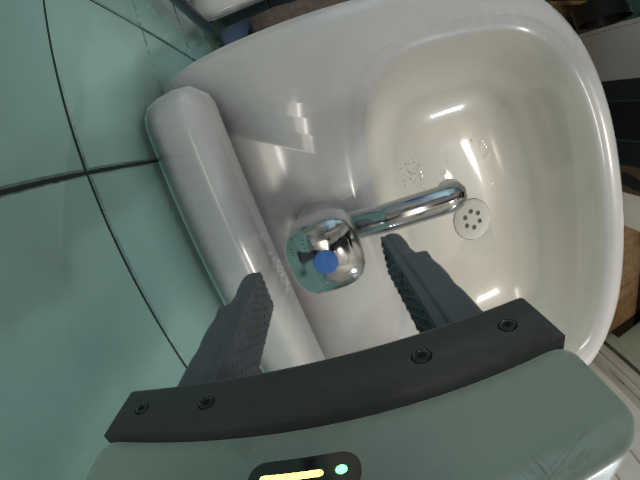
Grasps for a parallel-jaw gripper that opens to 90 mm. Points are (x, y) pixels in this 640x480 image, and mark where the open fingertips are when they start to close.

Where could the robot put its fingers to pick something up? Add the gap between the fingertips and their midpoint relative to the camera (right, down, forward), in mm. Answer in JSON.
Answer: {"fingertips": [[278, 261], [372, 228]], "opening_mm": 71, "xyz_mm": [3, 4, 232]}

